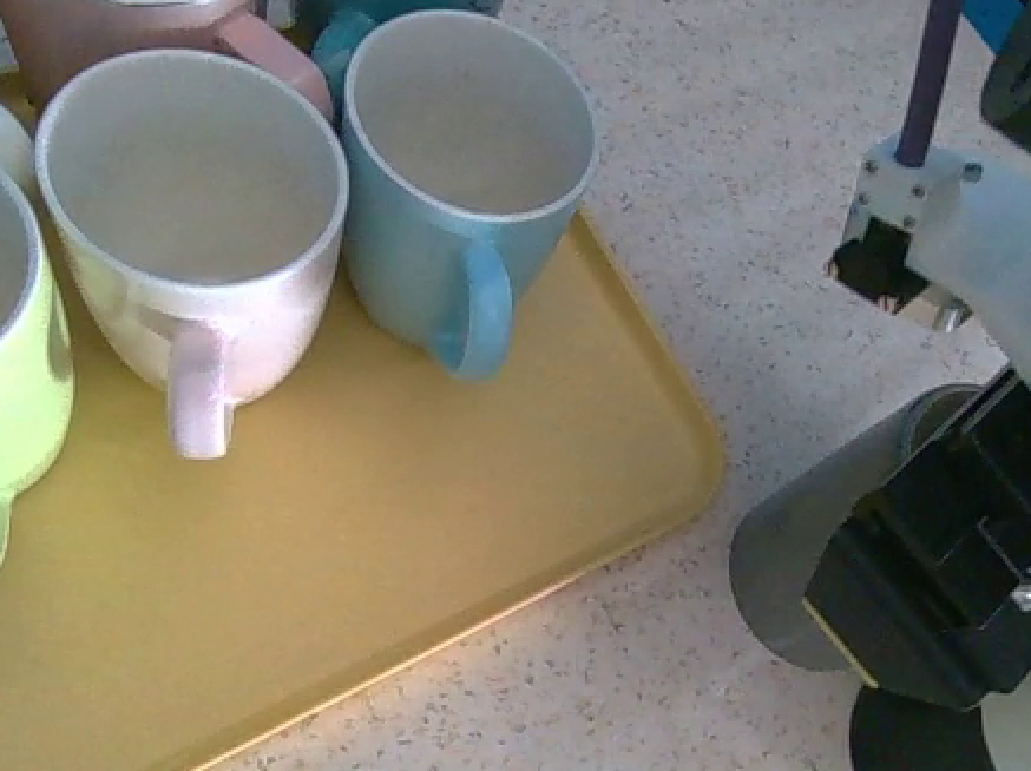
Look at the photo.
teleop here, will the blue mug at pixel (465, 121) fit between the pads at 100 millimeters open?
yes
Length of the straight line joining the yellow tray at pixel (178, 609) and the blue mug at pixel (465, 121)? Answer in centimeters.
roughly 19.2 centimeters
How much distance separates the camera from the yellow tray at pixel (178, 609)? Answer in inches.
That's 12.1 inches.
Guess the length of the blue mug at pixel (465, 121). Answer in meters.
Approximately 0.114 meters.
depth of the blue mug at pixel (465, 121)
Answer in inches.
Close to 12.3 inches.
